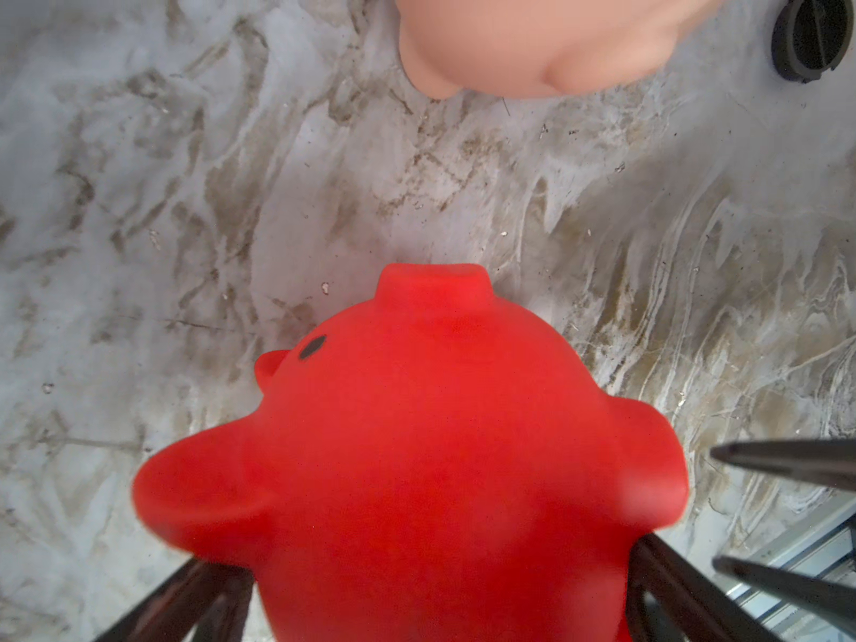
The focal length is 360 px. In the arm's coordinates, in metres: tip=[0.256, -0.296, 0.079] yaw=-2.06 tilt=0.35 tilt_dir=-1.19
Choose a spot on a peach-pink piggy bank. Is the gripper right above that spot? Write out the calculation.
Peach-pink piggy bank: at (502, 47)
Where the gripper would land: (402, 423)
Error right in the image ≈ 0.017 m
Error up in the image ≈ 0.112 m
Image right, in the arm's axes = (cos(yaw), sin(yaw)) = (cos(-2.06), sin(-2.06)) = (-0.470, -0.883)
Image up, in the arm's axes = (-sin(yaw), cos(yaw)) = (0.883, -0.470)
Move = error right · image right + error up · image up = 0.017 · (-0.470, -0.883) + 0.112 · (0.883, -0.470) = (0.091, -0.068) m
Target = tip + move = (0.256, -0.296) + (0.091, -0.068) = (0.347, -0.364) m
Length of the move = √(0.091² + (-0.068)²) = 0.114 m
Lined up (within 0.02 m)? 0.114 ≥ 0.02, so no
